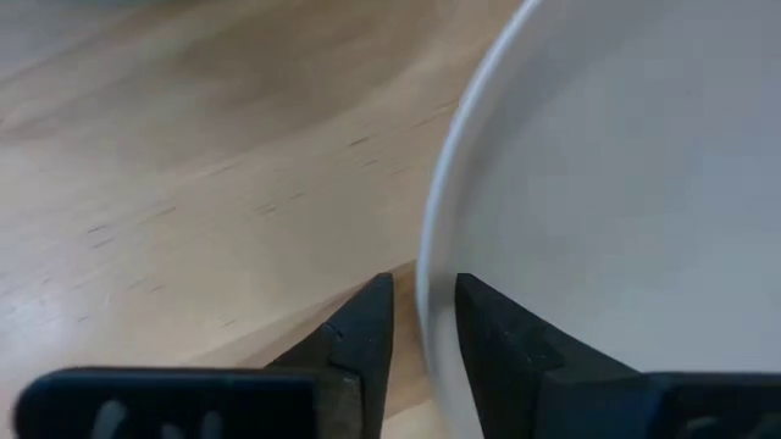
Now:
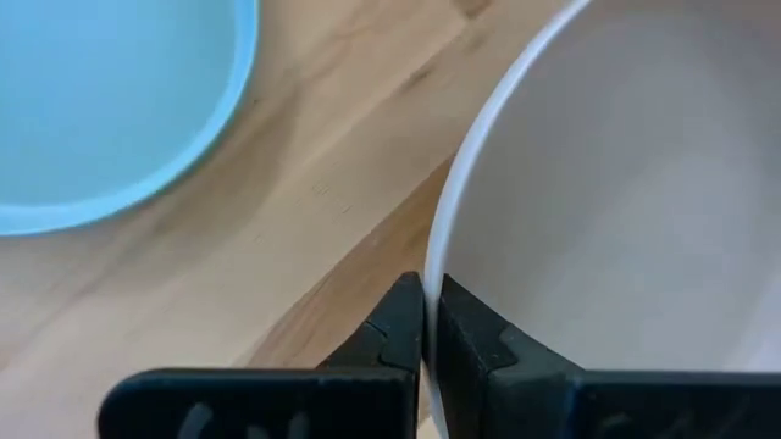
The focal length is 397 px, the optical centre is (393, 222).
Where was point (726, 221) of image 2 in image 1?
out of view
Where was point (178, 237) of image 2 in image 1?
[196, 85]
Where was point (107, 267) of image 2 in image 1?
[43, 97]
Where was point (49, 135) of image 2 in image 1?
out of view
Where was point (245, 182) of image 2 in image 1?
[355, 21]
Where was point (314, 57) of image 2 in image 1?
out of view
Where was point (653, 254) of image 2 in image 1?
out of view
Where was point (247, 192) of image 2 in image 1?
[351, 42]
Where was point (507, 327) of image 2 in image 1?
on the gripper
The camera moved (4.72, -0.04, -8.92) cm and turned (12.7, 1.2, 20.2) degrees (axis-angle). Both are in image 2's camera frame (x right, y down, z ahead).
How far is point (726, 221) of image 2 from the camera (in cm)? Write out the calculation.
Match in image 1: out of view, so can't triangulate
Estimated depth: about 14.2 cm
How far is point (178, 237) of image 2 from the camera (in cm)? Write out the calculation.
Match in image 1: (196, 85)
Lens distortion: small
With the camera's turn undone = (196, 85) rotated by (-12.7, -1.2, -20.2) degrees = (172, 250)
Parallax in y = 250 - 237 = 13 px
Pixels from centre = 250 - 222 = 28 px
Depth = (focal length * move down - pixels from centre * move ahead) / parallax = (397 * (-0.04) - 28 * (-8.92)) / 13 = (-15.88 - (-249.76)) / 13 = 233.88 / 13 = 18.0 cm
